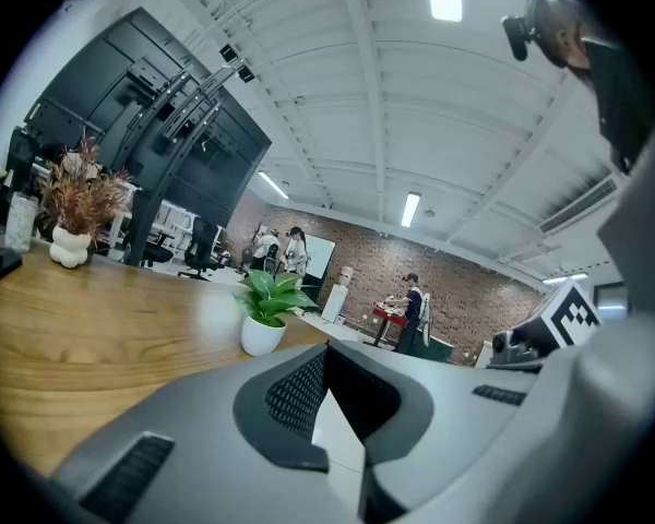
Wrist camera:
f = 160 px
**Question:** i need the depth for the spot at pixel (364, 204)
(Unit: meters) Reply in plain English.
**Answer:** The spot at pixel (364, 204) sits about 3.73 m away.

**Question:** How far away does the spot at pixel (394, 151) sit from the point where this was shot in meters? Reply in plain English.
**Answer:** I'd say 2.07 m.

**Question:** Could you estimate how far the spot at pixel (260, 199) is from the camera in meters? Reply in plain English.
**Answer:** It's roughly 4.34 m from the lens.

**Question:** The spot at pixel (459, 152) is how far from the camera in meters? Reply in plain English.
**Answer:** It's 1.60 m away.

